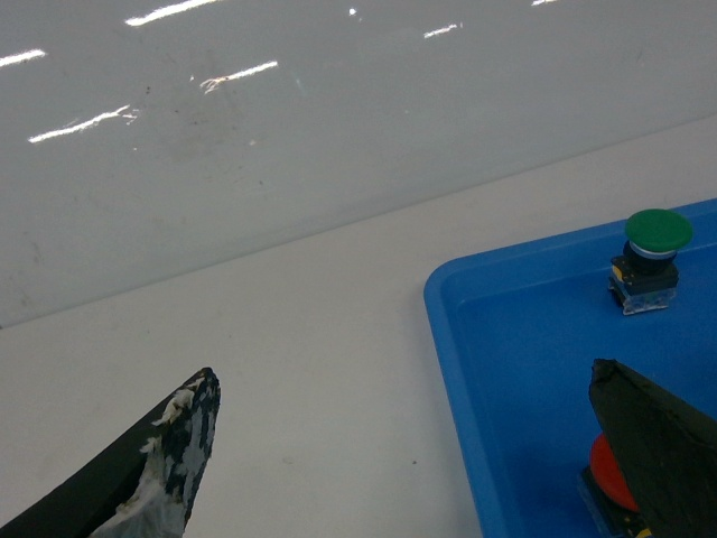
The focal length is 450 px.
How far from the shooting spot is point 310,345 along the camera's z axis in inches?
15.36

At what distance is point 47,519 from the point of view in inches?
2.41

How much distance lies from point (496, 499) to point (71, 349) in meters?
0.432

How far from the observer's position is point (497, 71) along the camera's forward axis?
46.0 centimetres

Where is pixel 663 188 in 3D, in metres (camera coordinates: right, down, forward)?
(0.279, -0.088, 0.428)

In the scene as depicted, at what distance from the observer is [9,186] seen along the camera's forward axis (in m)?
0.449

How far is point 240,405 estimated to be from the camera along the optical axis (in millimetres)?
365

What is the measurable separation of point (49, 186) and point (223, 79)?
8.21 inches

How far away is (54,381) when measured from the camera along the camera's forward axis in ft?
1.418

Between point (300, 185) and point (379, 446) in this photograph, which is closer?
point (379, 446)

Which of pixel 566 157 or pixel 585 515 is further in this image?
pixel 566 157

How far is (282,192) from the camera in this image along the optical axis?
490 mm

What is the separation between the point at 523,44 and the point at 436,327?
314 mm

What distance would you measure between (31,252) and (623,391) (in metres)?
0.572

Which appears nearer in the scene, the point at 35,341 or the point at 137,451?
the point at 137,451

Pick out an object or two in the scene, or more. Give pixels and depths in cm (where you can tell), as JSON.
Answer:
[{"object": "red button", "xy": [611, 472]}, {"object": "green button", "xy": [658, 230], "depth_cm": 29.2}]

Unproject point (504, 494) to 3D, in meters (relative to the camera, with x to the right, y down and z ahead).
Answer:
(0.081, 0.128, 0.270)

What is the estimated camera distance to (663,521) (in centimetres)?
8.3
